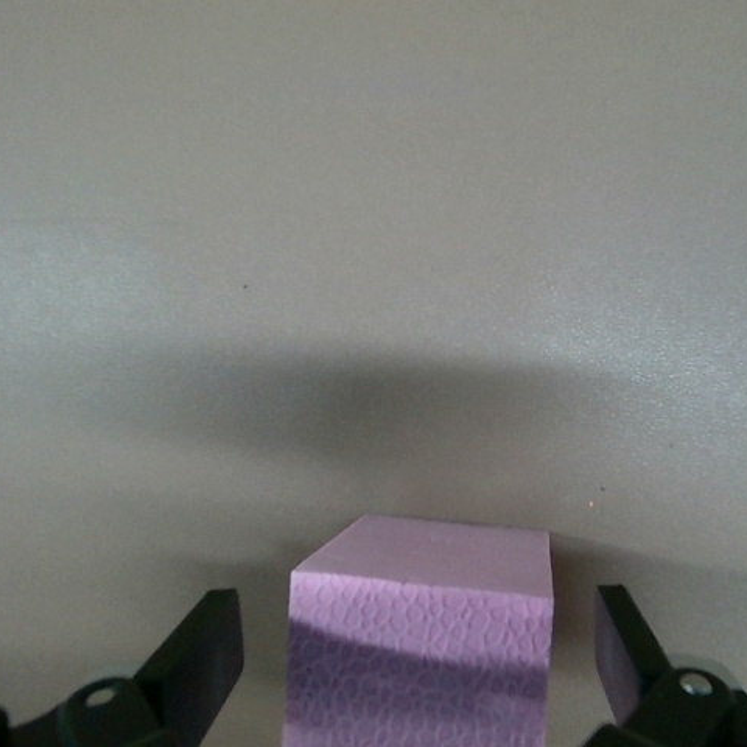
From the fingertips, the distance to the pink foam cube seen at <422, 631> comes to 1.1 in.
